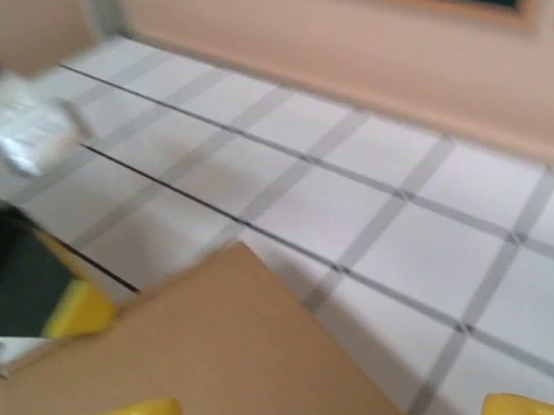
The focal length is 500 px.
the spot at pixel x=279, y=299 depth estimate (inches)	12
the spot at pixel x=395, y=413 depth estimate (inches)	10
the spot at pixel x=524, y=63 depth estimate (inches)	17
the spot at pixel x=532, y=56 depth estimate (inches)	17
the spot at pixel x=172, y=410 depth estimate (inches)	3
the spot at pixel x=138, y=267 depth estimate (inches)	16
